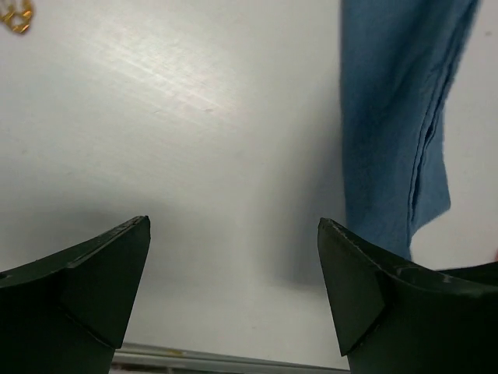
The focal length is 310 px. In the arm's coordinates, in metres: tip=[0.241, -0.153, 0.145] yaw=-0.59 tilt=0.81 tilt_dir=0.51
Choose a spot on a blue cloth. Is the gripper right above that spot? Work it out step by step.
Blue cloth: pixel (401, 47)
Going straight down, the gripper lands at: (172, 184)
Offset right in the picture ≈ 0.252 m
Offset up in the picture ≈ 0.138 m
Picture right, in the arm's axes = (cos(yaw), sin(yaw)) = (cos(-0.59), sin(-0.59)) = (0.831, -0.556)
Picture up, in the arm's axes = (-sin(yaw), cos(yaw)) = (0.556, 0.831)
Move = offset right × picture right + offset up × picture up = 0.252 × (0.831, -0.556) + 0.138 × (0.556, 0.831) = (0.286, -0.025) m
Target = tip + move = (0.241, -0.153) + (0.286, -0.025) = (0.527, -0.178) m
Length of the move = √(0.286² + (-0.025)²) = 0.287 m
Lined up (within 0.02 m)? 0.287 ≥ 0.02, so no
